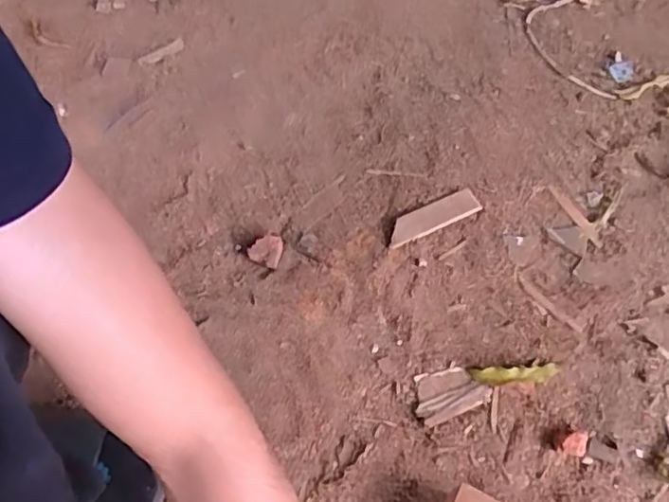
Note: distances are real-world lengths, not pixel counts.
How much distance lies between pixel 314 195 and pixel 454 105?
0.848 feet

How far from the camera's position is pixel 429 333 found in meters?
0.706

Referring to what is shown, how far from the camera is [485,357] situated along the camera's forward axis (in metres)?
0.695

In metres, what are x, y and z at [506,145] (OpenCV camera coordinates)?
(0.240, -0.148, 0.847)

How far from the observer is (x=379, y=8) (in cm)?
103.1

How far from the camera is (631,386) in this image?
68.3 centimetres

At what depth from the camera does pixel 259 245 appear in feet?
2.505

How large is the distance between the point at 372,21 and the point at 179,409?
0.806 metres

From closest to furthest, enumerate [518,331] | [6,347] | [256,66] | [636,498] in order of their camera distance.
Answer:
[6,347] < [636,498] < [518,331] < [256,66]

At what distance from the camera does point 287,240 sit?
77.8 centimetres

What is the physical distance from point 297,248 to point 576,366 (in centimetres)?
35.8

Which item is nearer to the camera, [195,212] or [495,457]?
[495,457]

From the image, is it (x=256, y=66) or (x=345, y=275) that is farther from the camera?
(x=256, y=66)

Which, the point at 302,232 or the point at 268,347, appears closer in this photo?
the point at 268,347

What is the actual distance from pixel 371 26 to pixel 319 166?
284mm

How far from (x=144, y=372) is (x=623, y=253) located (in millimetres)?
667

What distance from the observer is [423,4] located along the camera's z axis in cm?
102.0

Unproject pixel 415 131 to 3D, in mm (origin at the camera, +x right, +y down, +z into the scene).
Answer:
(114, -169, 856)

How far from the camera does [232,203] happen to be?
2.625 feet

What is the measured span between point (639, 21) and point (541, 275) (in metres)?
0.526

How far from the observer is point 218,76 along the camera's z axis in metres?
0.958

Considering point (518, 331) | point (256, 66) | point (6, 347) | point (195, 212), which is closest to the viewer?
point (6, 347)

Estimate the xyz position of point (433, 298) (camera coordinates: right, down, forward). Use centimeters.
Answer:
(11.9, 5.7, 72.7)
